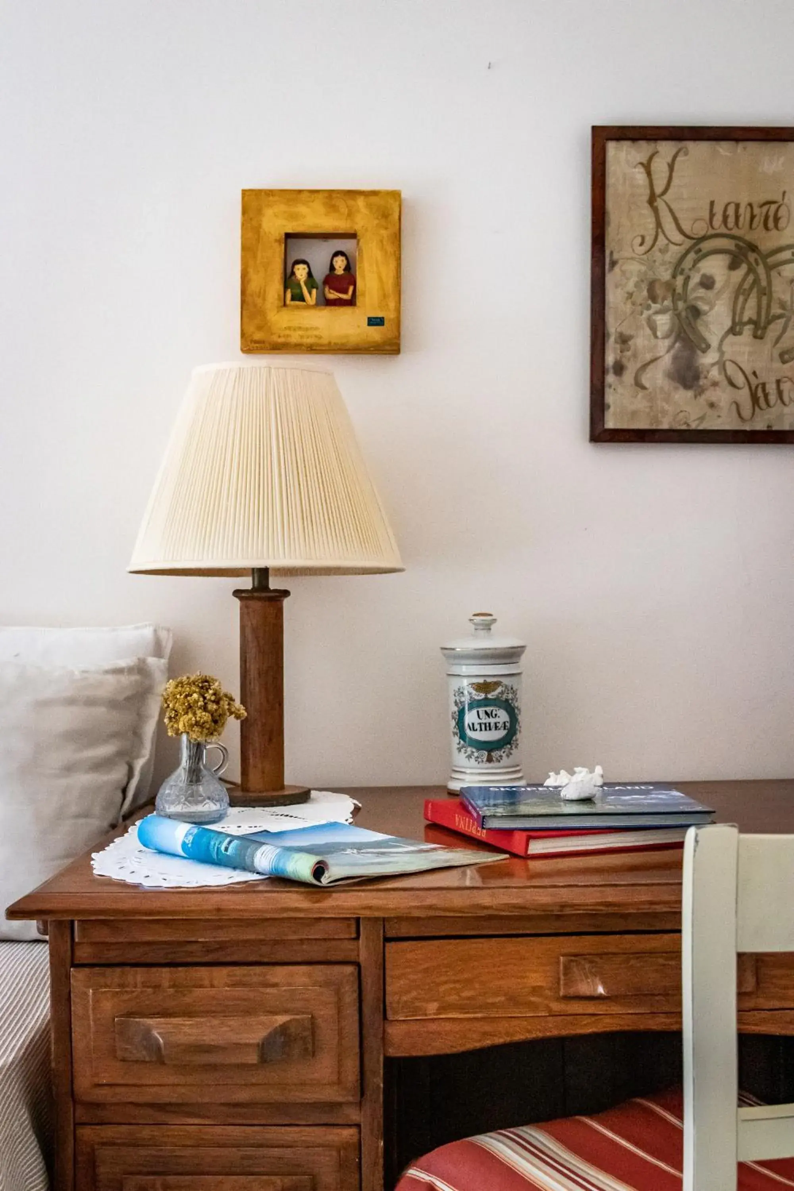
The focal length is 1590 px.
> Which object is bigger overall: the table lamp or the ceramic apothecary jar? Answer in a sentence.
Between the table lamp and the ceramic apothecary jar, the one that would be longer end to end is the table lamp.
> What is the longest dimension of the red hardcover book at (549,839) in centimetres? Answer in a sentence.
Measured end to end, the red hardcover book at (549,839) is approximately 29cm.
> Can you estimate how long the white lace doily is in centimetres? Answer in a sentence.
Measured end to end, the white lace doily is approximately 31cm.
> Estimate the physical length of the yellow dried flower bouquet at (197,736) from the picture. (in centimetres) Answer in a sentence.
The longest measurement of the yellow dried flower bouquet at (197,736) is around 17cm.
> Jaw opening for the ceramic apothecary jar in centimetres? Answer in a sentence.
To grasp the ceramic apothecary jar, the gripper must open about 9cm.
